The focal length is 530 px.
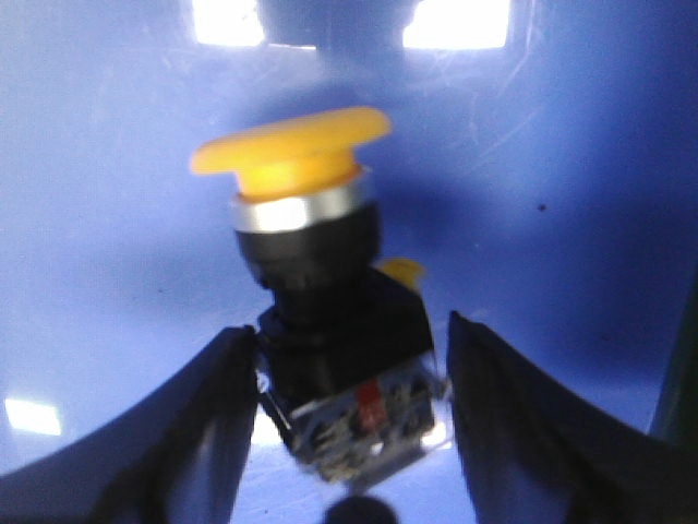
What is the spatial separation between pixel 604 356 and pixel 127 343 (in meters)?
0.147

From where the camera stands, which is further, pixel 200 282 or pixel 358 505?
pixel 358 505

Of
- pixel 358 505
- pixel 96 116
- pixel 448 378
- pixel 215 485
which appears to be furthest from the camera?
pixel 358 505

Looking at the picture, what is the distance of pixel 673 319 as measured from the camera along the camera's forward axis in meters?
0.157

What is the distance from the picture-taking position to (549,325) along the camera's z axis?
0.159m

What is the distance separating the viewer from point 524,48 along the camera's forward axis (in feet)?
0.420

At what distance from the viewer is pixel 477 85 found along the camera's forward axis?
13.2 cm

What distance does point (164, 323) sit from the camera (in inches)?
6.55

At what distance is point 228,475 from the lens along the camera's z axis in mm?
102

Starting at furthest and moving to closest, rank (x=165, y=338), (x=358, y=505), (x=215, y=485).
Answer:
(x=358, y=505)
(x=165, y=338)
(x=215, y=485)

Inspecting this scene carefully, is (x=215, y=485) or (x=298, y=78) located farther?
(x=298, y=78)

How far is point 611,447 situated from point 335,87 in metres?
0.098

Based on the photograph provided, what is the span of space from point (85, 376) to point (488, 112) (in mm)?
146

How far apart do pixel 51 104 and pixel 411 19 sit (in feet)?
0.308

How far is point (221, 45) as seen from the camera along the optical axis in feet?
0.430

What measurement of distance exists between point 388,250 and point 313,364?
0.185ft

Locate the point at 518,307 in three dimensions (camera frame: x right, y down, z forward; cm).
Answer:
(5.0, 2.0, 15.7)

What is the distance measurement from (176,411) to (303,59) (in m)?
0.087

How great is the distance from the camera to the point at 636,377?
0.545 ft

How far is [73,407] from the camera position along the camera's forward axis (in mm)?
176

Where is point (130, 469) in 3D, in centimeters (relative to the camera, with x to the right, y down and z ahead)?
(-2.7, 2.9, 6.7)

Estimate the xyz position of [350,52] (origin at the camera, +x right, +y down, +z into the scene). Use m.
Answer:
(0.000, -0.045, 0.130)

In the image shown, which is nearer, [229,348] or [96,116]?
[229,348]
